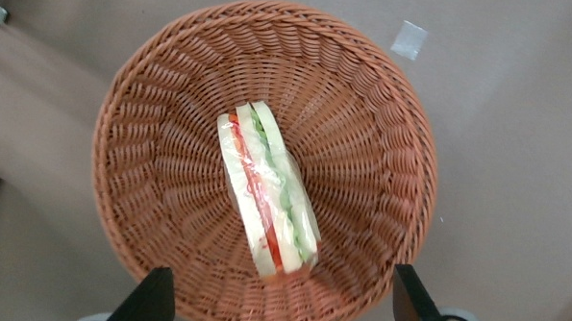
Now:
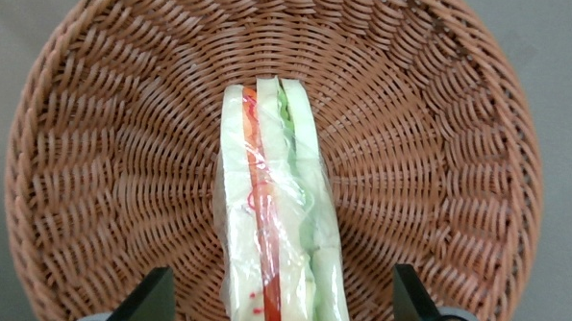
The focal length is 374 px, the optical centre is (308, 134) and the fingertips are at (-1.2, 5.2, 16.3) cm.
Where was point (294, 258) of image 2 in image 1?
[278, 214]
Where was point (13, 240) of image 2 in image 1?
[103, 220]
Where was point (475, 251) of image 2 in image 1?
[404, 183]
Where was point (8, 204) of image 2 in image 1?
[97, 198]
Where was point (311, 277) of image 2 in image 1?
[290, 222]
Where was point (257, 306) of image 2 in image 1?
[263, 244]
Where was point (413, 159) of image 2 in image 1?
[355, 131]
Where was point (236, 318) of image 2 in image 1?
[253, 252]
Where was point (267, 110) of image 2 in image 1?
[246, 127]
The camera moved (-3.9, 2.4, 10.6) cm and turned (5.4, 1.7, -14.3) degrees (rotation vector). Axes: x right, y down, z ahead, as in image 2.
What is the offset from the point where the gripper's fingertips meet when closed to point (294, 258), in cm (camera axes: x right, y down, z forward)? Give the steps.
Match in image 1: (278, 214)
Lens distortion: small
With the camera's turn undone = (278, 214) rotated by (-5.4, -1.7, 14.3) degrees = (242, 240)
Parallax in x = 242 - 294 = -52 px
Pixels from centre = 242 - 308 = -66 px
Depth = (focal length * move right - pixels from centre * move ahead) / parallax = (374 * (-3.9) - (-66) * 10.6) / (-52) = (-1458.6 - (-699.6)) / (-52) = -759 / (-52) = 14.6 cm
Right of the camera = (x - centre x) * depth / focal length = (294 - 308) * 14.6 / 374 = -0.5 cm
Down from the camera = (y - centre y) * depth / focal length = (258 - 134) * 14.6 / 374 = 4.8 cm
From the fingertips = (right, down, depth) - fingertips = (-0.5, 4.8, 14.6) - (-1.2, 5.2, 16.3) = (0.7, -0.4, -1.7) cm
If I closed now, would that point be between the fingertips? yes
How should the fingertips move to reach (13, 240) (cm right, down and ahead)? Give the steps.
Match in image 1: (103, 220)
Lens distortion: small
With the camera's turn undone = (103, 220) rotated by (-5.4, -1.7, 14.3) degrees = (64, 202)
Parallax in x = 64 - 13 = 51 px
Pixels from centre = 64 - 308 = -244 px
Depth = (focal length * move right - pixels from centre * move ahead) / parallax = (374 * (-3.9) - (-244) * 10.6) / 51 = (-1458.6 - (-2586.4)) / 51 = 1127.8 / 51 = 22.1 cm
Right of the camera = (x - centre x) * depth / focal length = (13 - 308) * 22.1 / 374 = -17.4 cm
Down from the camera = (y - centre y) * depth / focal length = (240 - 134) * 22.1 / 374 = 6.3 cm
From the fingertips = (right, down, depth) - fingertips = (-17.4, 6.3, 22.1) - (-1.2, 5.2, 16.3) = (-16.2, 1.1, 5.8) cm
If I closed now, would that point be between the fingertips? no
